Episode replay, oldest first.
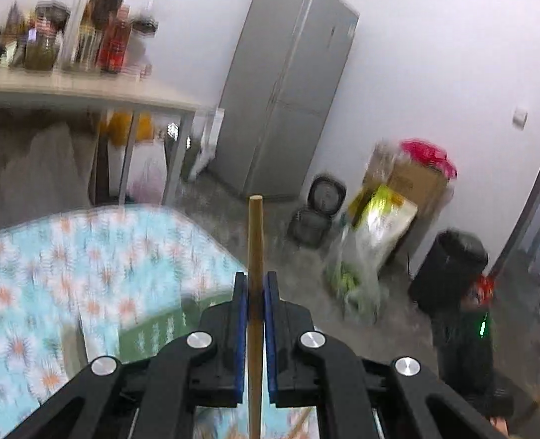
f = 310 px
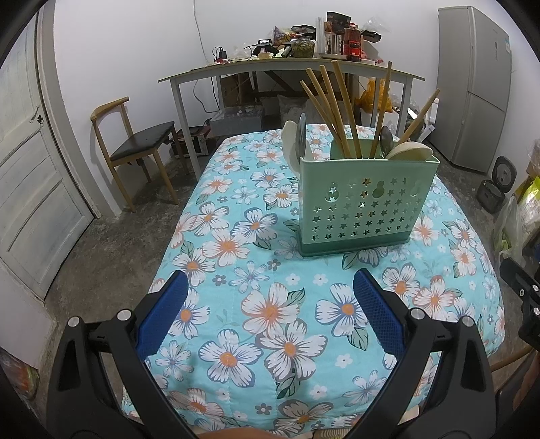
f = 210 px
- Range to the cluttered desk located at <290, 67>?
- 0.70 metres
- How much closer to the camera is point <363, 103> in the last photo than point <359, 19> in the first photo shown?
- 0.62 metres
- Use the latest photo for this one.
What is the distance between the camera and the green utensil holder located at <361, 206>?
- 0.24 metres
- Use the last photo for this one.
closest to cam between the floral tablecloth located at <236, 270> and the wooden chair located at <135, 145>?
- the floral tablecloth
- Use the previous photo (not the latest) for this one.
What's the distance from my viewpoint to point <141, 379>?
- 0.07 metres
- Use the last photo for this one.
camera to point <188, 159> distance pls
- 1.62 metres
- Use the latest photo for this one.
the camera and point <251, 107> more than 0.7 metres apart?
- yes
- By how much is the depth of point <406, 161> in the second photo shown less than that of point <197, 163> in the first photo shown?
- 2.05 metres
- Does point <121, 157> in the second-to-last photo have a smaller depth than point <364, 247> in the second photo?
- no
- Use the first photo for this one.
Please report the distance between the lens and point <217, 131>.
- 2.20 metres
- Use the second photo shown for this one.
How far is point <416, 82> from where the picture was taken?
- 1.42 metres
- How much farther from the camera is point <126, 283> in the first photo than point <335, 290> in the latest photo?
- 0.21 metres
